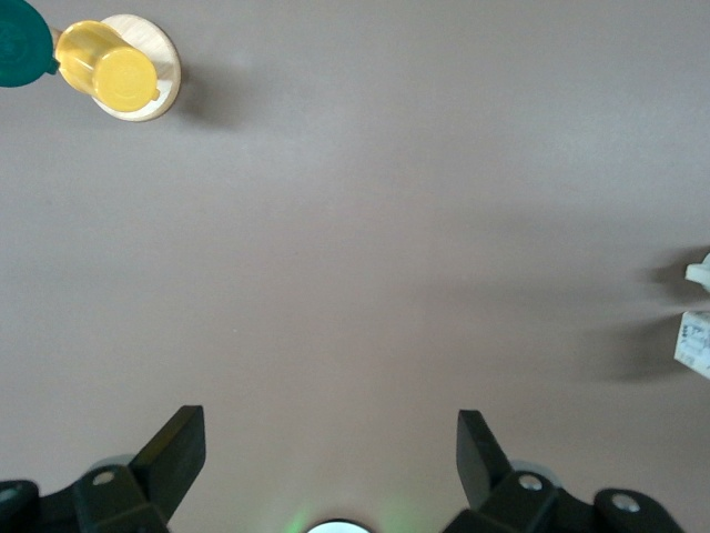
- Looking through the wrist camera, do I go up or down to face the green cap head-on?
A) down
B) up
- B)
- Going 20cm along the direction the fingers point: short of the green cap still?
A) Yes
B) No
- B)
